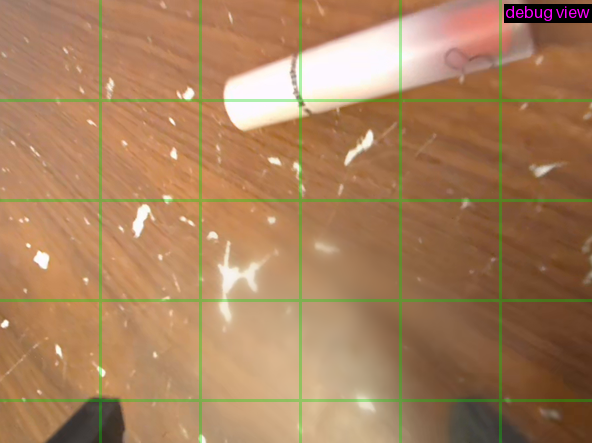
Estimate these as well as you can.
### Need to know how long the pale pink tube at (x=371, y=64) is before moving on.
The object referred to as the pale pink tube at (x=371, y=64) is roughly 9.5 centimetres long.

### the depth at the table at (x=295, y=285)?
The z-distance from the camera to the table at (x=295, y=285) is 15.2 centimetres.

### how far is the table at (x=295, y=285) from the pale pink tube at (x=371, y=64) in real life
The segment joining the pale pink tube at (x=371, y=64) and the table at (x=295, y=285) has a length of 7.2 centimetres.

